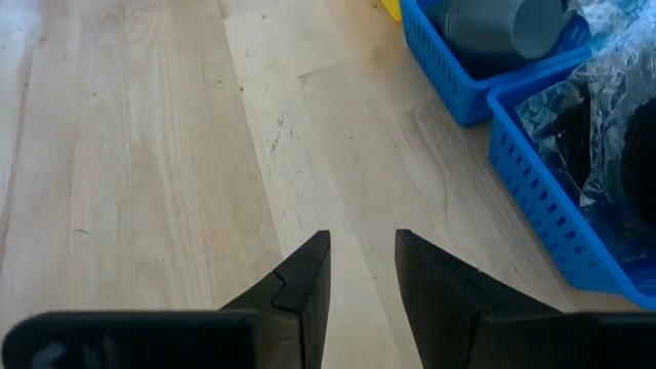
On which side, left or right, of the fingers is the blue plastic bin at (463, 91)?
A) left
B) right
B)
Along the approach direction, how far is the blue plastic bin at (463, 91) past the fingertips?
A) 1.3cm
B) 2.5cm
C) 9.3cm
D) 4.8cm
C)
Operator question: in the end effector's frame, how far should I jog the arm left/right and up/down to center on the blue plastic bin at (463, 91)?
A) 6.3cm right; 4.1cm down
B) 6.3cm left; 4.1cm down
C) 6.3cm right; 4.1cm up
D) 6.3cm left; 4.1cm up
C)
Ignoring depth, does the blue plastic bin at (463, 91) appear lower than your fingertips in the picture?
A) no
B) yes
A)
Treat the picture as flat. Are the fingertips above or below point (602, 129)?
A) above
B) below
B)
